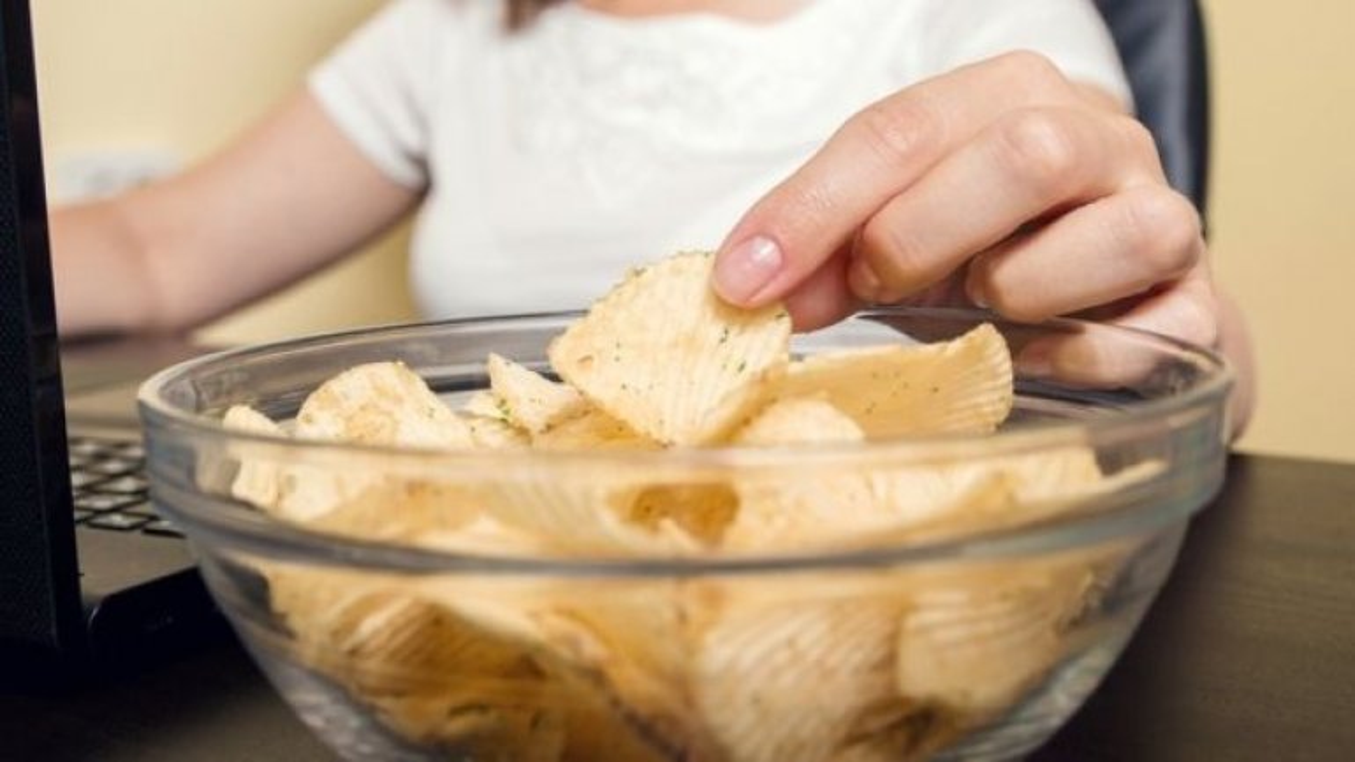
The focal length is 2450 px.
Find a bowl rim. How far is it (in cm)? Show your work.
Position in the image: (701, 456)
Endpoints: (146, 421), (1220, 474)
Size in the image = √((1220 − 146)² + (474 − 421)²) = 1075 px
True size ≈ 20.0 cm
Distance = focal length × true size ÷ size in the image = 2450 × 20.0 ÷ 1075 = 45.6 cm
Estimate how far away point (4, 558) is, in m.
0.589
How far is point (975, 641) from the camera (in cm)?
46.0
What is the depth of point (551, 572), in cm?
44.4
